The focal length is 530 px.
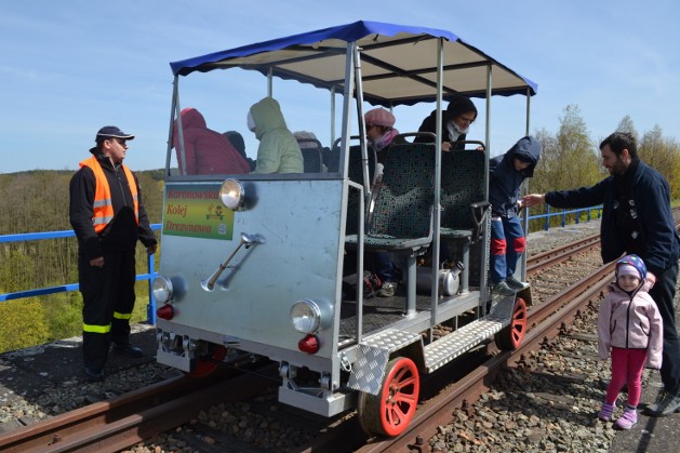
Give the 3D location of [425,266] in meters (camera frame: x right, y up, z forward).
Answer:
(0.82, -0.38, 5.11)

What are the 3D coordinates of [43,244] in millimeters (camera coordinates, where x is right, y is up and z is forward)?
(-12699, -787, 22835)

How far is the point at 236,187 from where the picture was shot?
344 centimetres

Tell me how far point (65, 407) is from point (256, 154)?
7.68ft

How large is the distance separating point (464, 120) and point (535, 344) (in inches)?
99.1

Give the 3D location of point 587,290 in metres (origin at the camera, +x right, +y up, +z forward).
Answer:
(3.97, -1.02, 8.57)

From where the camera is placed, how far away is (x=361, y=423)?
129 inches

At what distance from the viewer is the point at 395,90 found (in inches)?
254

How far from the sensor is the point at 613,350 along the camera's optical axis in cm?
411

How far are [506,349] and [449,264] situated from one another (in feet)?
3.82

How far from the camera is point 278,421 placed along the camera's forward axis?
3.93m

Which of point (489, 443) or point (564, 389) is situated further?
point (564, 389)

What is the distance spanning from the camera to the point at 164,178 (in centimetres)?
410

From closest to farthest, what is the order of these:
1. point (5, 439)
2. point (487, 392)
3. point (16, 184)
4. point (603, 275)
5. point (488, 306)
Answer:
point (5, 439) < point (487, 392) < point (488, 306) < point (603, 275) < point (16, 184)

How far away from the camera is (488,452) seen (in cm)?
351

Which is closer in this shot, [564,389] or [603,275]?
[564,389]

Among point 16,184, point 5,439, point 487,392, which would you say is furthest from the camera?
point 16,184

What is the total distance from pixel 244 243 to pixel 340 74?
136 centimetres

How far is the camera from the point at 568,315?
6741 mm

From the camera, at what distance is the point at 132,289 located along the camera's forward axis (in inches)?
198

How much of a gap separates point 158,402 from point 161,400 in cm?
3

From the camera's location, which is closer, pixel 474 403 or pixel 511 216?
pixel 474 403

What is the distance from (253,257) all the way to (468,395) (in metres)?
2.13
